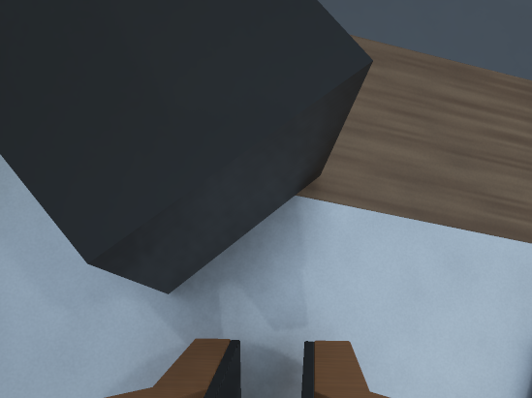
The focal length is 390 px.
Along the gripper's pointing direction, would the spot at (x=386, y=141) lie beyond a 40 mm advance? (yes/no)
Yes.

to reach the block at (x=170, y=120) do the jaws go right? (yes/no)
No.

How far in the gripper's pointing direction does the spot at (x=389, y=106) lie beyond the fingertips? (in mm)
I'd say 67 mm.

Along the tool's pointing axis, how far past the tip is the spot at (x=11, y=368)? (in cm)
The spot at (x=11, y=368) is 1 cm ahead.

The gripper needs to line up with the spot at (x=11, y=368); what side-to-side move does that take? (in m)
0.08 m to the left to line up with the spot at (x=11, y=368).

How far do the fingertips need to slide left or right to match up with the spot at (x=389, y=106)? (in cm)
Just about 4 cm to the right.

